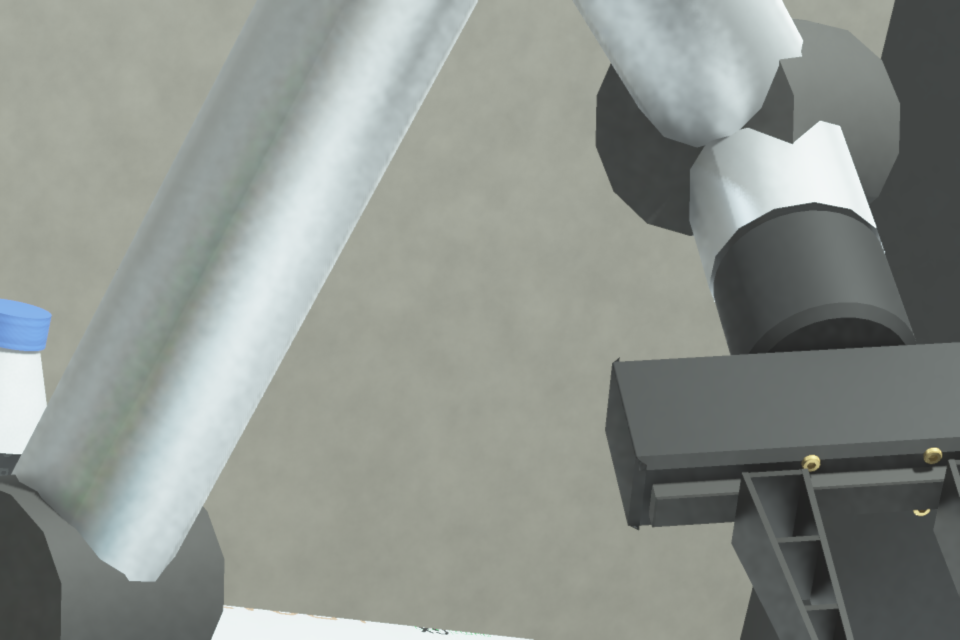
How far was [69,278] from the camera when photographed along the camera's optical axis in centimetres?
356.3

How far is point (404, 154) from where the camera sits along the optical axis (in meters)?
3.67

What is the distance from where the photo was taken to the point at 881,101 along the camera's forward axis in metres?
0.95

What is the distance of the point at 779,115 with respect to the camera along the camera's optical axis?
35.65 inches

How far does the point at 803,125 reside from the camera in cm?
90.9

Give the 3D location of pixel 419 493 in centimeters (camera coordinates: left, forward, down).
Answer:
(7.5, 378.8, 21.5)

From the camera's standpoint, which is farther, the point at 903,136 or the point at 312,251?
the point at 903,136

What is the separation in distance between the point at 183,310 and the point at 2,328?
1.135ft

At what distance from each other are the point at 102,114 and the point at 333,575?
65.6cm

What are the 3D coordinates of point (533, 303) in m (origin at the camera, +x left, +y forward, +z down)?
(-0.066, 3.782, -0.020)

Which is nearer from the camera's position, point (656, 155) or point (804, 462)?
point (804, 462)

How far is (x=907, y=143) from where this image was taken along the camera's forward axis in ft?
4.41

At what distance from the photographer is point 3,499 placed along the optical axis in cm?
85.9

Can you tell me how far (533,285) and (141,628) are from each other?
2.90m

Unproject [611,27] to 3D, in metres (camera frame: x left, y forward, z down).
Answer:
(-0.038, 0.878, -0.084)

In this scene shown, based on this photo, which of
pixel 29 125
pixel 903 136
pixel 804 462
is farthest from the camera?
pixel 29 125

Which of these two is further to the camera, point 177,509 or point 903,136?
point 903,136

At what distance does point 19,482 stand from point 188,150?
0.365ft

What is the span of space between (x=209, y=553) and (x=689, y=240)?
9.695 feet

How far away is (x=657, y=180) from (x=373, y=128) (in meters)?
0.13

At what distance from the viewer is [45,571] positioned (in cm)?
85.2

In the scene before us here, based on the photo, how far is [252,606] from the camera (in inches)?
147.40

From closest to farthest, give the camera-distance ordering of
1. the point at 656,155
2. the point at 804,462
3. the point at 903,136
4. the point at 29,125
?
1. the point at 804,462
2. the point at 656,155
3. the point at 903,136
4. the point at 29,125
